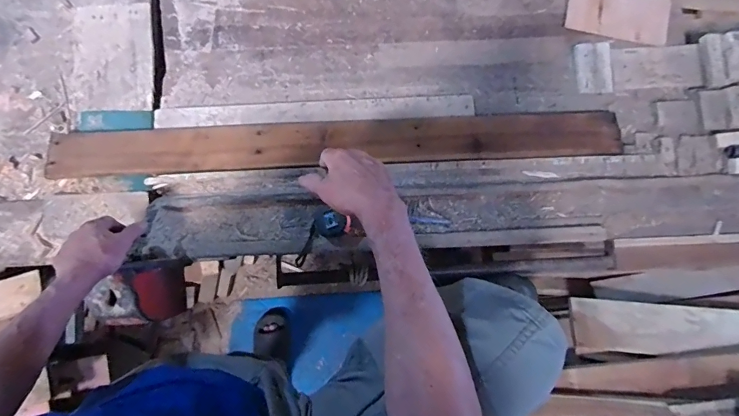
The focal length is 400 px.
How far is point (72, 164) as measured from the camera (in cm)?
75.3

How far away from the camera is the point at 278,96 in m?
0.816

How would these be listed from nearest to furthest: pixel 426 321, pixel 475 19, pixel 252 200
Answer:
pixel 426 321
pixel 252 200
pixel 475 19

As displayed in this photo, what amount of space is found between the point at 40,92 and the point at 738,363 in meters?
1.453

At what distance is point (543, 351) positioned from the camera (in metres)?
0.405

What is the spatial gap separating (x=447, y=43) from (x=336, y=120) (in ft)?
0.964

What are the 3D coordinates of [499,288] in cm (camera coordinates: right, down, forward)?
(15.0, 9.3, 45.9)

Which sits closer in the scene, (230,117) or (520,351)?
(520,351)

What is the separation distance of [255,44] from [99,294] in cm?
55.0

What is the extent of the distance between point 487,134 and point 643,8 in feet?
1.481

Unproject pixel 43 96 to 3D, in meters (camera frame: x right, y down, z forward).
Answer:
(-0.659, -0.224, 0.804)

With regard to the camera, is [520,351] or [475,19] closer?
[520,351]

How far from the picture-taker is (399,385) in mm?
386

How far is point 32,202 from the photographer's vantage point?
2.553ft

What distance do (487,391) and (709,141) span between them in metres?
0.737

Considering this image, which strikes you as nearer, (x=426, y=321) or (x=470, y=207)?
(x=426, y=321)

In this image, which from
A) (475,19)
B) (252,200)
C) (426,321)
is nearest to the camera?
(426,321)

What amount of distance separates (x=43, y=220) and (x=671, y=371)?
1.239 metres

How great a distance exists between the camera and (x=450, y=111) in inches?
31.43

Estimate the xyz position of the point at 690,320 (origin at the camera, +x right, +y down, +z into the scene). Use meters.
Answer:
(0.643, 0.225, 0.798)

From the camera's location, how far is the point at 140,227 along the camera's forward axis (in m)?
0.657

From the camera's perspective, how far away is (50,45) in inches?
32.17

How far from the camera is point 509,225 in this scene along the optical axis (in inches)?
29.69
